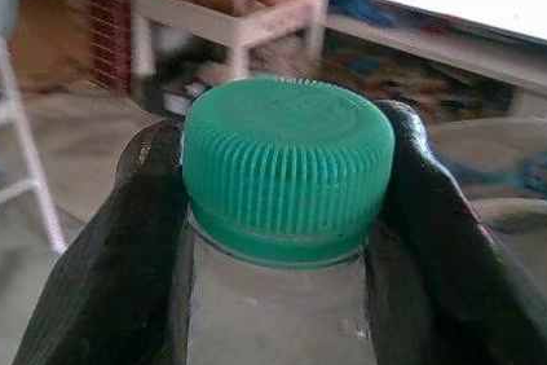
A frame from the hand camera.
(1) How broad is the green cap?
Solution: 2.8cm.
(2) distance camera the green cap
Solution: 6.6cm.
